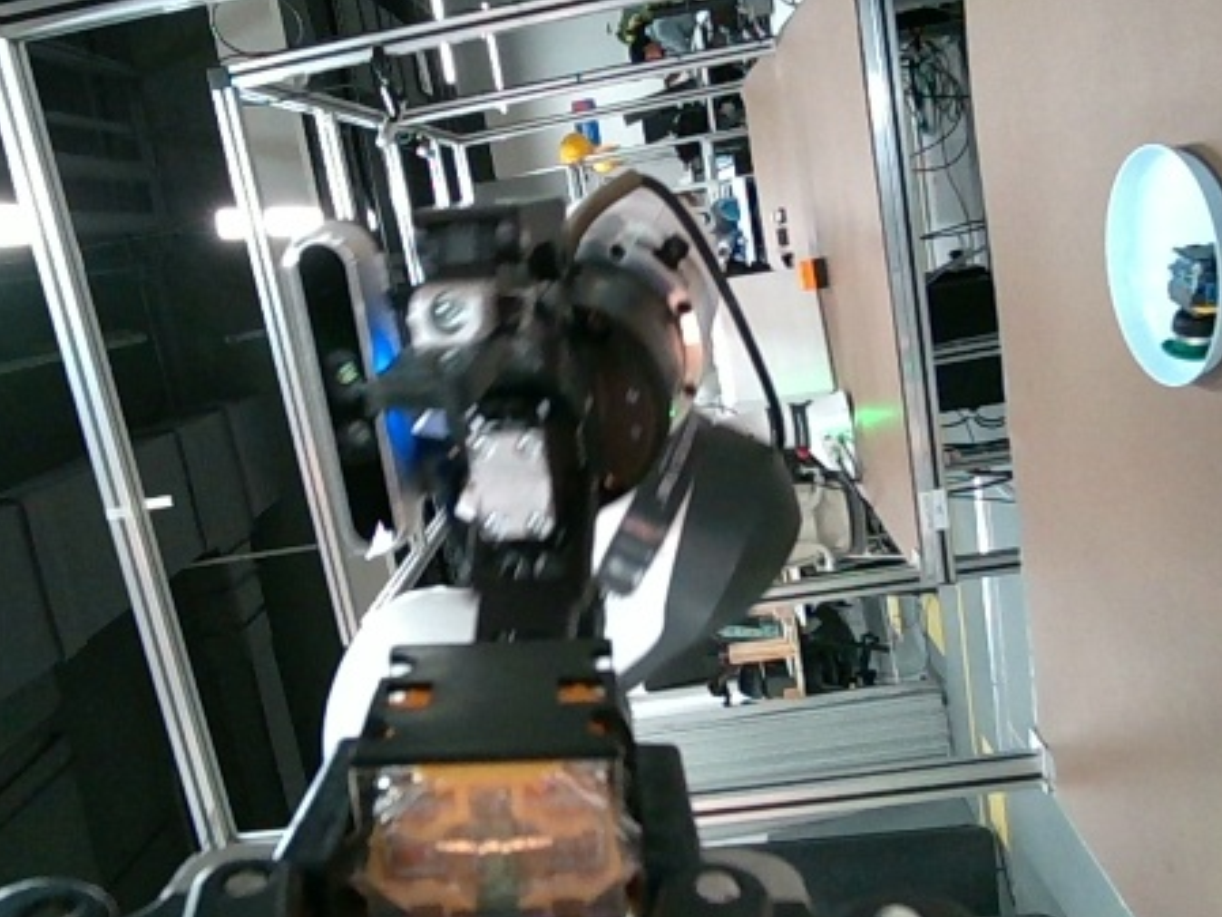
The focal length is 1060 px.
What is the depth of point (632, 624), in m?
0.395
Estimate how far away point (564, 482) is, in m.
0.292
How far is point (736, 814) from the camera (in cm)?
143.8
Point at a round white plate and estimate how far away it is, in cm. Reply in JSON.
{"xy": [1166, 197], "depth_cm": 77.6}
